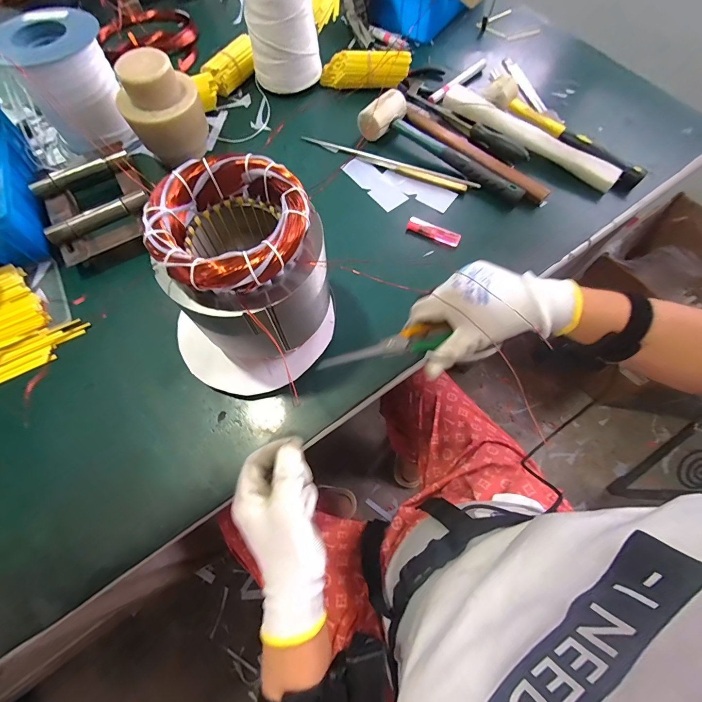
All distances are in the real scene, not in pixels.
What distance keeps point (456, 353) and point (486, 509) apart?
0.223m

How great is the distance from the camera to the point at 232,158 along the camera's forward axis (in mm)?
312

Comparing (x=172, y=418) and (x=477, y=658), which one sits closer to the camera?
(x=477, y=658)

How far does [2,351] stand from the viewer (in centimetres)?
43.4

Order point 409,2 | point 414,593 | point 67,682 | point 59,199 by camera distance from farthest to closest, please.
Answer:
1. point 67,682
2. point 409,2
3. point 59,199
4. point 414,593

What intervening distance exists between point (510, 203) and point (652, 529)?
1.517ft

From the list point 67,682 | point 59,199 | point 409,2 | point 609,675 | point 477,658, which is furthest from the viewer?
point 67,682

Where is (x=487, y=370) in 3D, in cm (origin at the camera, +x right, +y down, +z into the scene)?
(48.7, 6.8, 123.9)

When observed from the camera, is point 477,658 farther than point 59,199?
No

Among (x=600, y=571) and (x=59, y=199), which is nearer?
(x=600, y=571)

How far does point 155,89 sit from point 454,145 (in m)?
0.444

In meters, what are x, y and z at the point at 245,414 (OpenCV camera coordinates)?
(-0.125, 0.075, 0.411)

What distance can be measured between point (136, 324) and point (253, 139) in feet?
1.224

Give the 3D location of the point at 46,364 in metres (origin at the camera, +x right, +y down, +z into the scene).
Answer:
(-0.378, 0.017, 0.432)

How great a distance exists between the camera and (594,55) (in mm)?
663

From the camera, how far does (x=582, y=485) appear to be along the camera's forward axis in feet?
3.722

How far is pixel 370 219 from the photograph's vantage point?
0.541 metres

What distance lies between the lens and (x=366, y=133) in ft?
1.867

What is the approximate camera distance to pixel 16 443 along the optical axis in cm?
39.2

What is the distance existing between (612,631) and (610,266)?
3.136 ft

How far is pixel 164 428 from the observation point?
404mm

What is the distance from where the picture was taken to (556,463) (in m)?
1.147

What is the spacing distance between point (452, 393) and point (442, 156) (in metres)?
0.412
